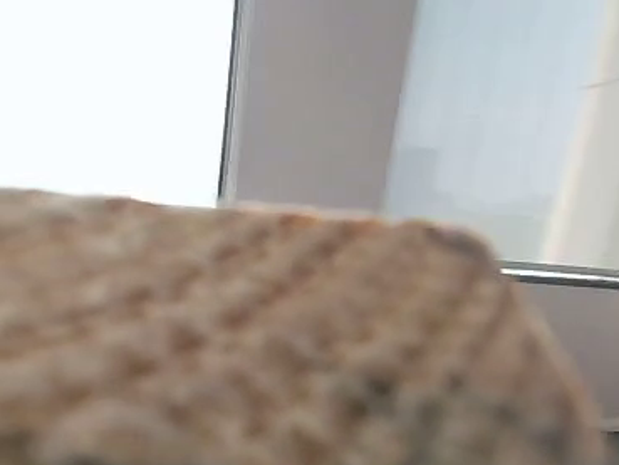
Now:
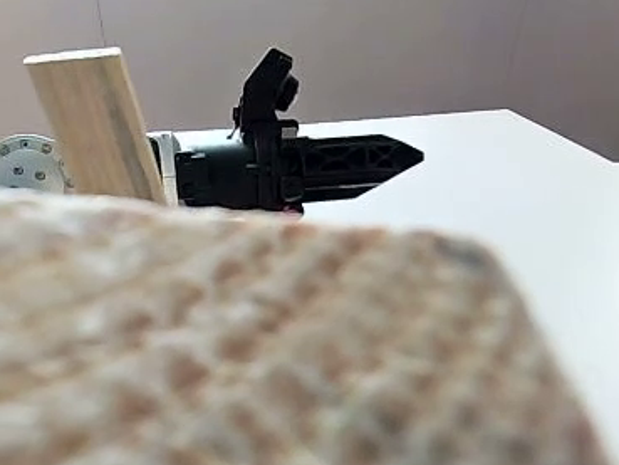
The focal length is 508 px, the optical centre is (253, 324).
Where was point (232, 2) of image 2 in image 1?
hidden
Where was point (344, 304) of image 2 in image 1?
moved
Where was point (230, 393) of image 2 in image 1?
moved
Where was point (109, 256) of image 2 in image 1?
moved
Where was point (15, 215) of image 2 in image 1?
on the gripper
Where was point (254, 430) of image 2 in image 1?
moved
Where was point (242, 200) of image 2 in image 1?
out of view
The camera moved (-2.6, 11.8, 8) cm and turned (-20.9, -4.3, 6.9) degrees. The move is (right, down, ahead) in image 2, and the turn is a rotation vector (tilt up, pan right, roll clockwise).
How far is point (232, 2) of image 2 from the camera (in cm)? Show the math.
In image 1: hidden, so can't triangulate
Depth ≈ 120.6 cm
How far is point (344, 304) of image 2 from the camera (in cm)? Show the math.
In image 1: it moved, so can't triangulate
Depth ≈ 5.8 cm
